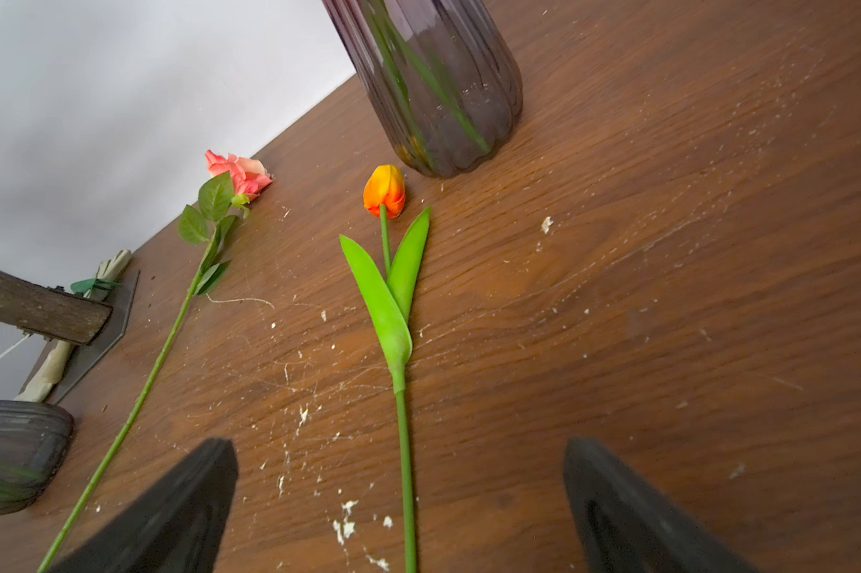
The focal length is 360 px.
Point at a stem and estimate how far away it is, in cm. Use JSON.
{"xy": [401, 394], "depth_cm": 20.1}
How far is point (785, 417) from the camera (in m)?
0.12
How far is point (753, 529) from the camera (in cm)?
11.1
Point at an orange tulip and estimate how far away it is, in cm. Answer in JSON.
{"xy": [386, 189], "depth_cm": 27.6}
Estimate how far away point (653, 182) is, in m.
0.18
